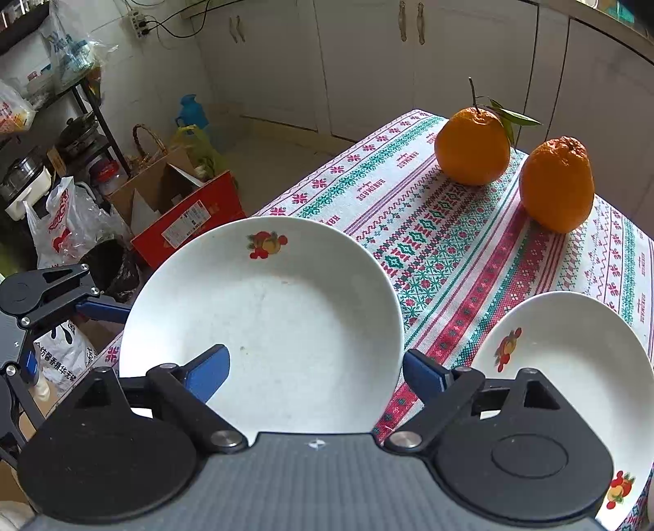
Could you estimate how far point x=402, y=281 is from the camera (cm)?
The distance from the camera to point x=402, y=281 is 22.6 cm.
What depth does the camera see point x=103, y=472 at (cm)?
Relative to the camera, point x=103, y=472 sits at a depth of 3.8 cm.
Find the distance between point x=426, y=238 and the camera. Use cm.
The distance between the lens and point x=426, y=238 is 24.8 cm.
Give me the depth of point x=108, y=186. Use cm.
Point x=108, y=186 appears at a camera distance of 107.8 cm.
Range to point x=135, y=138 (cm)?
Point x=135, y=138 has a depth from the camera of 122.6 cm.
